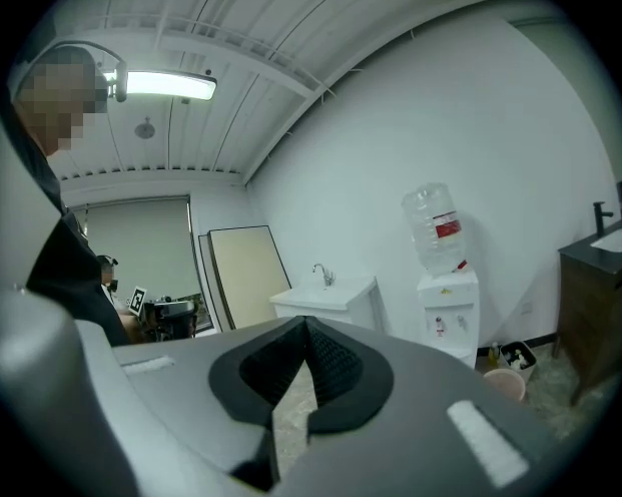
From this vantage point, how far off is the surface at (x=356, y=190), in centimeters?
About 128.0 centimeters.
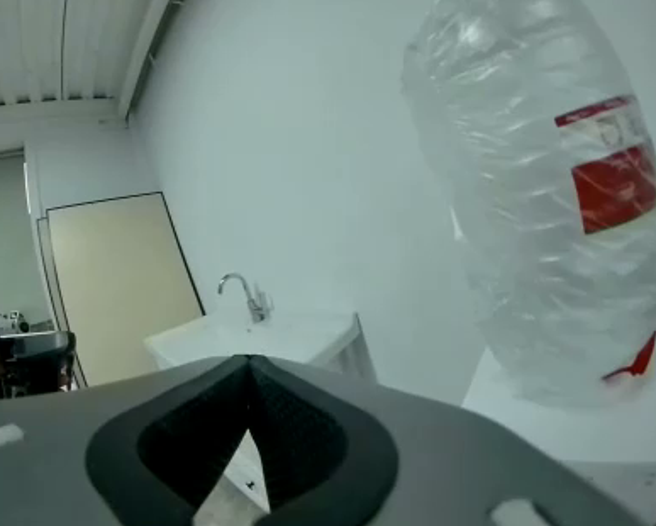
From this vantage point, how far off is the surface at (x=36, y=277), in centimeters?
About 128.9 centimeters.
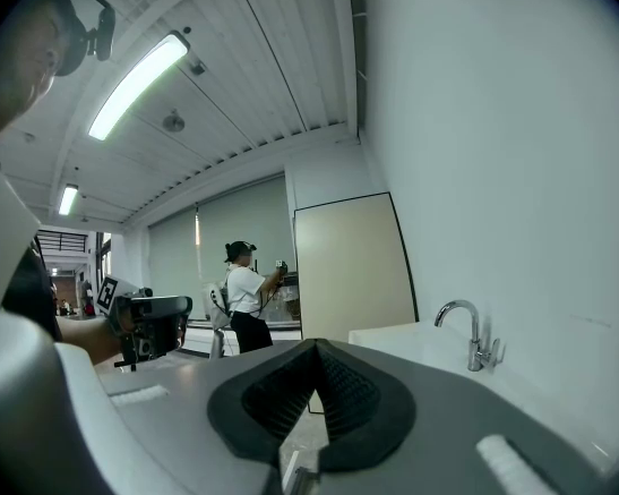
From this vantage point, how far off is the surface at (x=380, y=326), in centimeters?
About 111.6 centimeters.
